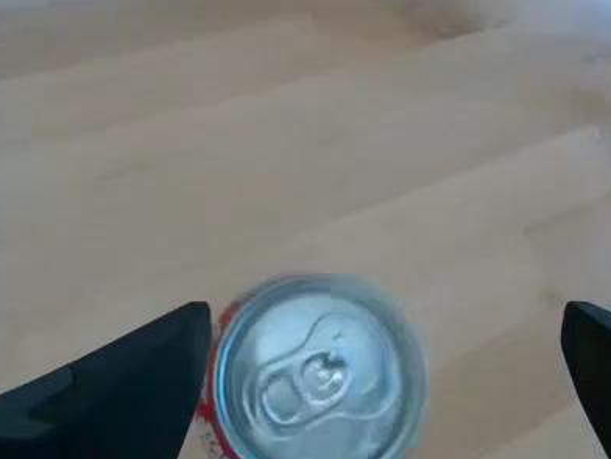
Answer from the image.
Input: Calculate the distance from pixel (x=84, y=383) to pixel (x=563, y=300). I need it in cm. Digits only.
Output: 27.4
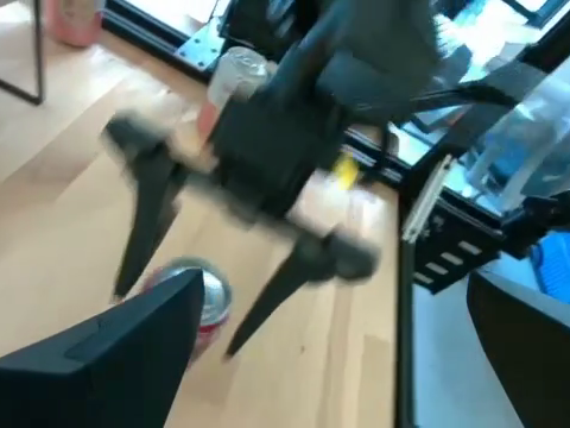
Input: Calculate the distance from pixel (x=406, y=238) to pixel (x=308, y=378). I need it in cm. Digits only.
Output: 30.1
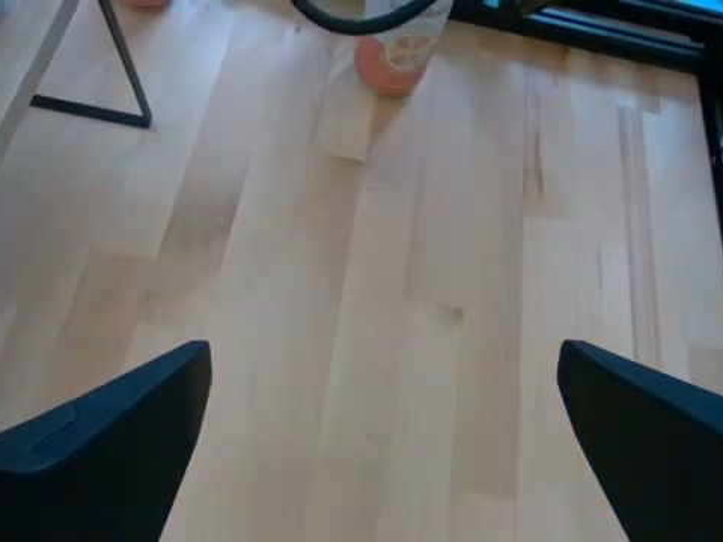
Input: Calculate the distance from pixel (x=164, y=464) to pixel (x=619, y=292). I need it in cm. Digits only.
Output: 41.0
